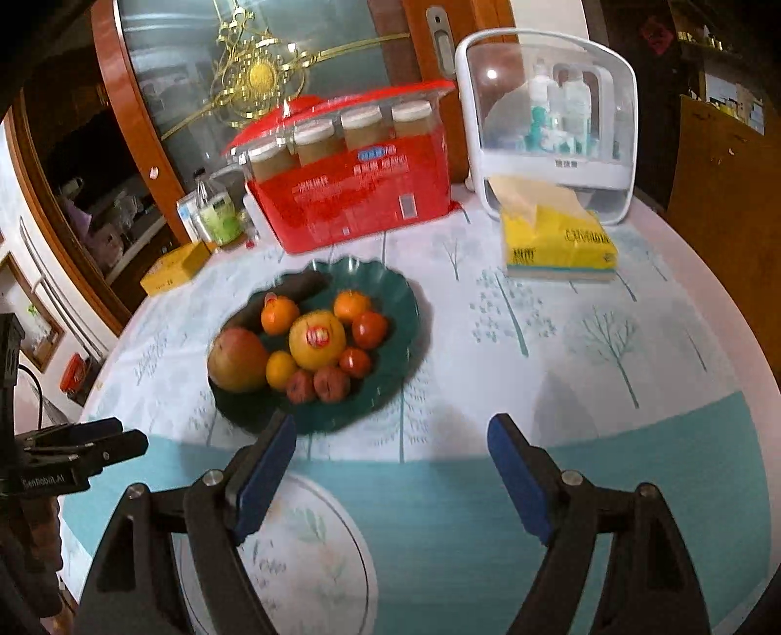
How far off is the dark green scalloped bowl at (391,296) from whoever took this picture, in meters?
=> 0.325 m
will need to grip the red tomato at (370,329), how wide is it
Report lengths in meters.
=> 0.036 m
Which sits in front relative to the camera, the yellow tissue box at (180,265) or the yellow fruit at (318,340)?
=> the yellow fruit
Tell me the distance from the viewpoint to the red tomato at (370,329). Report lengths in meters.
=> 0.280 m
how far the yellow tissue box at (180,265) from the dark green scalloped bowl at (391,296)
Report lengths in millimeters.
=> 497 mm
